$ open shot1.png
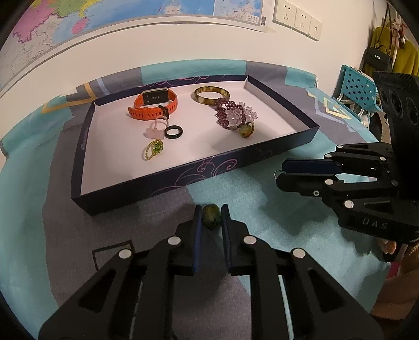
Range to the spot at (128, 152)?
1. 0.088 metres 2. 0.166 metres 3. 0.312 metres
2.
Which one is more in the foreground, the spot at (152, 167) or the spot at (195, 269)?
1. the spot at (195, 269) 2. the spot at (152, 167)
1.
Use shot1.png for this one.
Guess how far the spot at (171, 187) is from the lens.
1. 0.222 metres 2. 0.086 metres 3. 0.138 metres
3.
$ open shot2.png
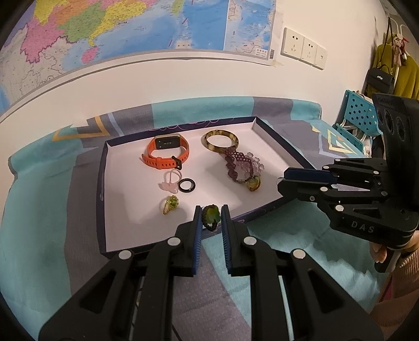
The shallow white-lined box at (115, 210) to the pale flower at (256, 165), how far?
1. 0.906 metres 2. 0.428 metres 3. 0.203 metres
3.
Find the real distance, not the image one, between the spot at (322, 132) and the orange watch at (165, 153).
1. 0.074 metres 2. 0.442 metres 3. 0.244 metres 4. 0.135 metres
2.
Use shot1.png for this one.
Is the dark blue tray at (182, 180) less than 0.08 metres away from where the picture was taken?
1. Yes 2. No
2.
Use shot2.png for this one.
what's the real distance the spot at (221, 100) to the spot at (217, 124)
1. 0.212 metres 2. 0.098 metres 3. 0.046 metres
2.
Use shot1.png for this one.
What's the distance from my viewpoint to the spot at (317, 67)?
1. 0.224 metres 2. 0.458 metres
2.
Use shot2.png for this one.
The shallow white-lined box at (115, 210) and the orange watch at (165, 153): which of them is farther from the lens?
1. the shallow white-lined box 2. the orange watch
2.
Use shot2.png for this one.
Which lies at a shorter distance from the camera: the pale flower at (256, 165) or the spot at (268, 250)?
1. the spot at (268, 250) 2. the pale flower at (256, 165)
1.
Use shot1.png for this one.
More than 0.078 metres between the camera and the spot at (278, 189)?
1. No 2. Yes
2.
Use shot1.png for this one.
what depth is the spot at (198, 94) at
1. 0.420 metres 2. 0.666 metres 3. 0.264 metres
3.
